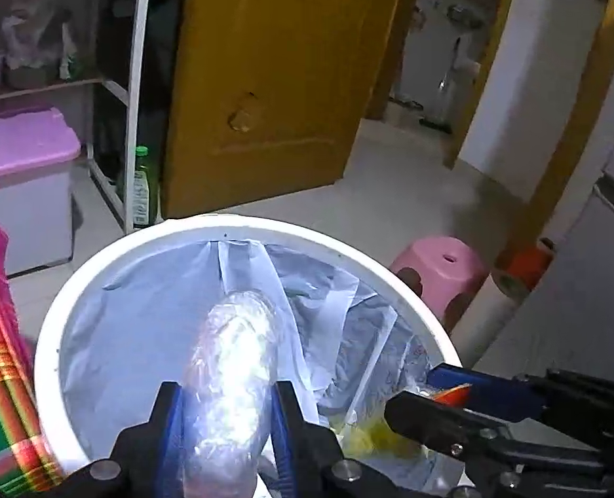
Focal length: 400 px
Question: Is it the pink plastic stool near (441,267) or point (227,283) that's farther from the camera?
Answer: the pink plastic stool near (441,267)

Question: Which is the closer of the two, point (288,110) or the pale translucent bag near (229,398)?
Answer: the pale translucent bag near (229,398)

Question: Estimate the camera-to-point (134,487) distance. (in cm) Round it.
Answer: 7 cm

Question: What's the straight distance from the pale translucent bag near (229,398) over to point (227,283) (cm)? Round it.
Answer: 21 cm

